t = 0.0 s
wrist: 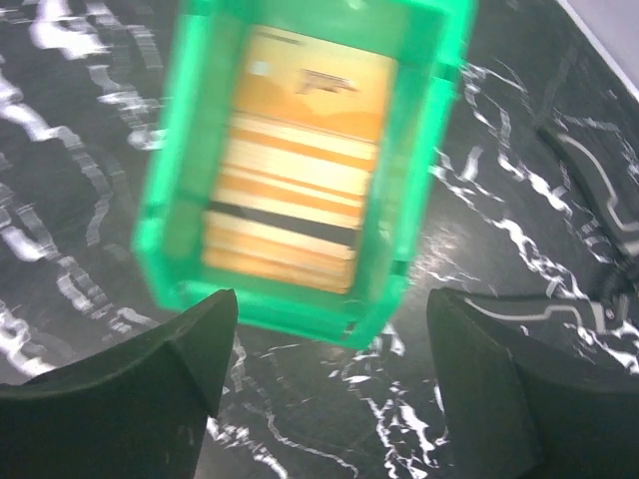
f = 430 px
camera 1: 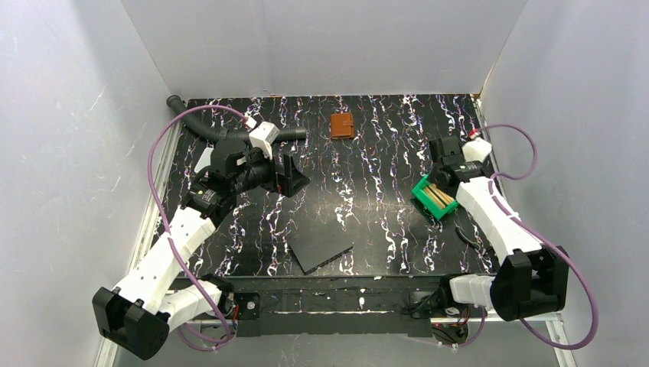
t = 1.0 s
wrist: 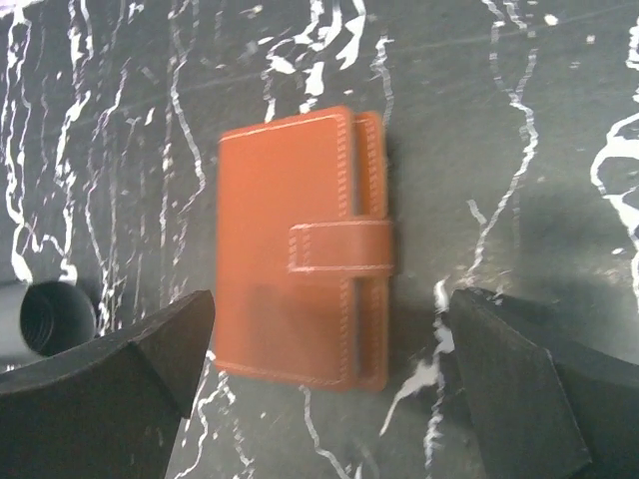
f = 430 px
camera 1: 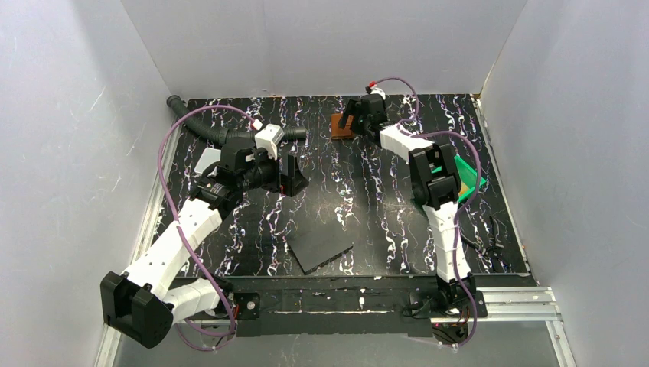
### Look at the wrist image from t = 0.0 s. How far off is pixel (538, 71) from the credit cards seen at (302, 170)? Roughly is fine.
16 cm

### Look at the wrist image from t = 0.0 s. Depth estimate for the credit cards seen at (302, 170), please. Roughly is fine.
25 cm

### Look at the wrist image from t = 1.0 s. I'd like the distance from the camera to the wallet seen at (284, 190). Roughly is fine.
17 cm

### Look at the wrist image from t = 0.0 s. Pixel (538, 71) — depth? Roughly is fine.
27 cm

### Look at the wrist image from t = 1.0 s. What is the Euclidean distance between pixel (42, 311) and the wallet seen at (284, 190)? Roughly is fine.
16 cm

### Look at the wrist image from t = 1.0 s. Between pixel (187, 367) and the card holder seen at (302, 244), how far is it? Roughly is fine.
6 cm

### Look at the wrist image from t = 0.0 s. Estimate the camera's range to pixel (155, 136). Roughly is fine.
27 cm

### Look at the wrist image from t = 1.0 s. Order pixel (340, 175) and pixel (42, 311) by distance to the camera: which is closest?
pixel (340, 175)

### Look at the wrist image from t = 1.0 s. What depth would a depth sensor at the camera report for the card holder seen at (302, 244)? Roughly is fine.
16 cm

